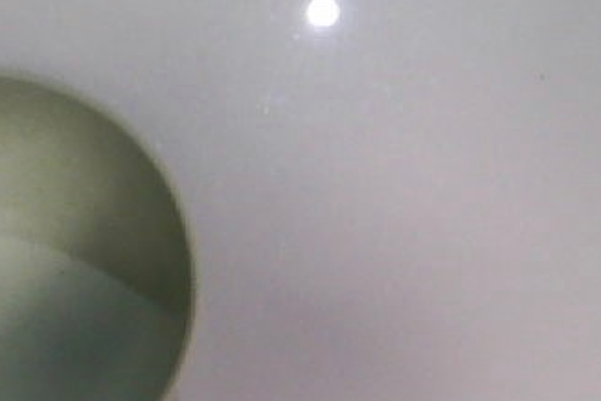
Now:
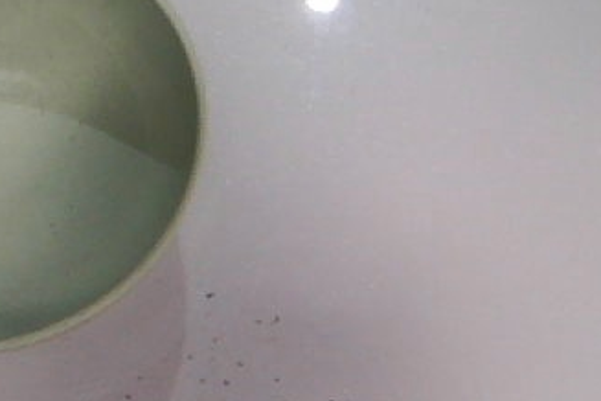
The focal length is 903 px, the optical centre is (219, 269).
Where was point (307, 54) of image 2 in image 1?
[303, 175]
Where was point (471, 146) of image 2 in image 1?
[472, 271]
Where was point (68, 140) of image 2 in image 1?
[58, 274]
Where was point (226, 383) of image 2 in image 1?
out of view
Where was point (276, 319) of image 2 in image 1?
out of view
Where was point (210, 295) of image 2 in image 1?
out of view
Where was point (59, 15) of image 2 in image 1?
[47, 154]
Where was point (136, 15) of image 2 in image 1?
[125, 164]
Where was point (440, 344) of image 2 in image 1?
out of view
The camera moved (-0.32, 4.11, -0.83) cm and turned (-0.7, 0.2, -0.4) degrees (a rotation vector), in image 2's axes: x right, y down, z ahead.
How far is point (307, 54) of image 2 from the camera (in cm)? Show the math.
In image 1: (303, 175)
Lens distortion: small
With the camera's turn undone = (303, 175) rotated by (0.7, -0.2, 0.4) degrees = (301, 164)
Shift in y = 164 − 54 = 110 px
Pixels from centre = 164 − 269 = -105 px
Depth = (focal length × move down − pixels from centre × move ahead) / shift = (903 × 4.11 − (-105) × (-0.83)) / 110 = (3711.33 − 87.15) / 110 = 3624.18 / 110 = 32.9 cm
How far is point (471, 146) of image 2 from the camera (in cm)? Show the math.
In image 1: (472, 271)
Lens distortion: small
With the camera's turn undone = (472, 271) rotated by (0.7, -0.2, 0.4) degrees = (469, 262)
Shift in y = 262 − 146 = 116 px
Pixels from centre = 262 − 269 = -7 px
Depth = (focal length × move down − pixels from centre × move ahead) / shift = (903 × 4.11 − (-7) × (-0.83)) / 116 = (3711.33 − 5.81) / 116 = 3705.52 / 116 = 31.9 cm
